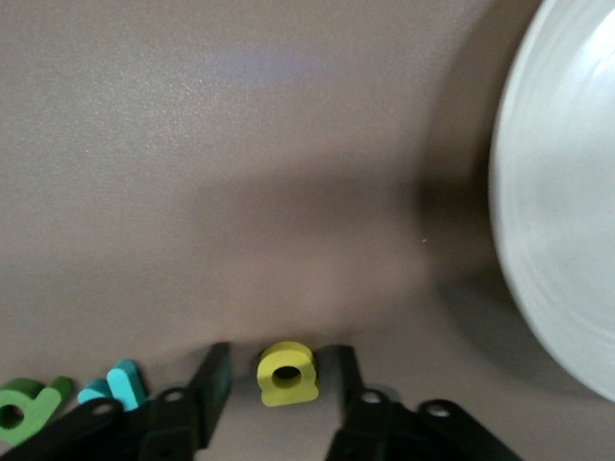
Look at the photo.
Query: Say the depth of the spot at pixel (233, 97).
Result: 13.6 cm
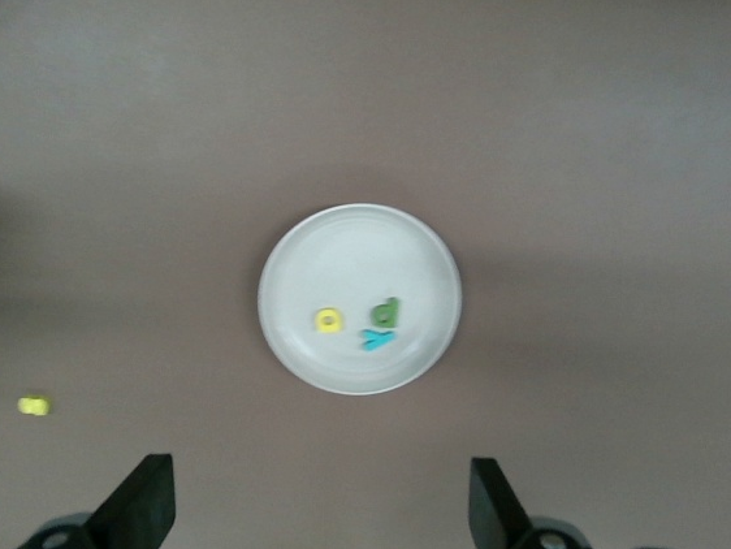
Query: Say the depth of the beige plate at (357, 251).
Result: 50.8 cm
